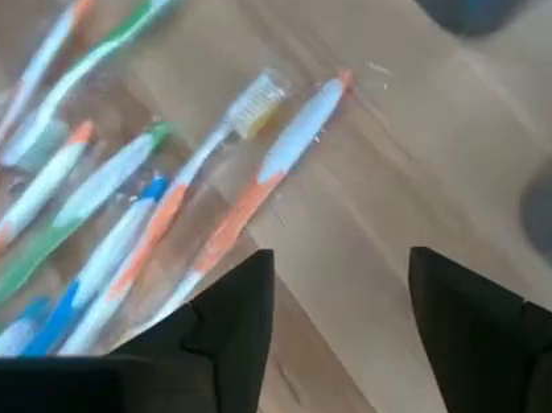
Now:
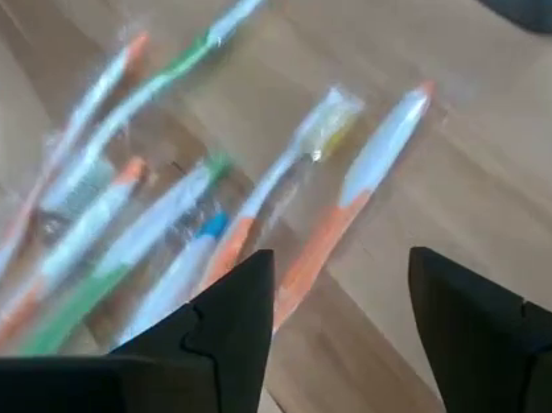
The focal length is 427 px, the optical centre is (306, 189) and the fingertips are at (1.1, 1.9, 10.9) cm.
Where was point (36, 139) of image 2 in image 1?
out of view
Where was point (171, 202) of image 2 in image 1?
[118, 166]
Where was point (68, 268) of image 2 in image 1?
[30, 216]
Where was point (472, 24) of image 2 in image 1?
[395, 14]
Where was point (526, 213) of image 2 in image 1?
[409, 197]
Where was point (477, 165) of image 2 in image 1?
[377, 151]
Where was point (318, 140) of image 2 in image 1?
[247, 122]
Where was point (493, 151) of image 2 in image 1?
[391, 140]
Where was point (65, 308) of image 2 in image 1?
[30, 249]
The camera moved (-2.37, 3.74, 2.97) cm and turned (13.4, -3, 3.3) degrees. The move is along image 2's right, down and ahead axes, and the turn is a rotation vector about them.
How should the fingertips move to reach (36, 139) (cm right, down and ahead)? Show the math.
Match in image 1: out of view, so can't triangulate
Depth by eye ≈ 21.4 cm
Right of the camera ≈ -13.7 cm
Down from the camera ≈ -2.6 cm
Offset = (right, down, depth) - fingertips = (-13.7, -2.6, 21.4) - (1.1, 1.9, 10.9) = (-14.8, -4.5, 10.5) cm
Between the fingers? no
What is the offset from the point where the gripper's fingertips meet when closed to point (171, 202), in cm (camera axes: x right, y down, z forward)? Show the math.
Match in image 1: (118, 166)
Lens distortion: small
With the camera's turn undone = (118, 166) rotated by (-13.4, 3, -3.3) degrees = (143, 276)
Parallax in y = 276 - 202 = 74 px
Pixels from centre = 276 - 189 = 87 px
Depth = (focal length · move down - pixels from centre · move ahead) / parallax = (427 · 3.74 - 87 · 2.97) / 74 = (1596.98 - 258.39) / 74 = 1338.59 / 74 = 18.1 cm
Right of the camera = (x - centre x) · depth / focal length = (171 - 306) · 18.1 / 427 = -5.7 cm
Down from the camera = (y - centre y) · depth / focal length = (202 - 189) · 18.1 / 427 = 0.6 cm
Offset = (right, down, depth) - fingertips = (-5.7, 0.6, 18.1) - (1.1, 1.9, 10.9) = (-6.8, -1.3, 7.2) cm
Between the fingers? no
